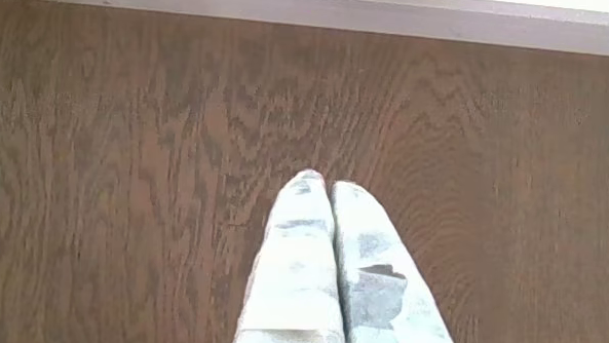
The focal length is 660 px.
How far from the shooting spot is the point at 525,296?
648 mm

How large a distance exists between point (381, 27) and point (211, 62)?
177 millimetres

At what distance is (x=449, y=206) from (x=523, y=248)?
83 millimetres

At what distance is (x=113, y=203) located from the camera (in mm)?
636

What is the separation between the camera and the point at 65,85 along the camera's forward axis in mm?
665

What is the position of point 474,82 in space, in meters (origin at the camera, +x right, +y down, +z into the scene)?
(0.173, -0.089, 0.698)

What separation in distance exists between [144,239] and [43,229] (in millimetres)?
98

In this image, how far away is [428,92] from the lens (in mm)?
692

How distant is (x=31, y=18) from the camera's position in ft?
2.235

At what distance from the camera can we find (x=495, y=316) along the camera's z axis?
640 mm

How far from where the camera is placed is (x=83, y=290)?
0.611 meters

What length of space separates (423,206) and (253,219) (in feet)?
0.555

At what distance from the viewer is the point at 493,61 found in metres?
0.705

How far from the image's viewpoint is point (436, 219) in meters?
0.659

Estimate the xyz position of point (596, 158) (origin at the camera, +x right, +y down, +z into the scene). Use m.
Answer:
(0.294, -0.011, 0.689)

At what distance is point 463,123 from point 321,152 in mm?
148

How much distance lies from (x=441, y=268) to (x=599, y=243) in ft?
0.533

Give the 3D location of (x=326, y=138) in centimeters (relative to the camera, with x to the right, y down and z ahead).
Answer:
(2.0, -3.2, 67.2)
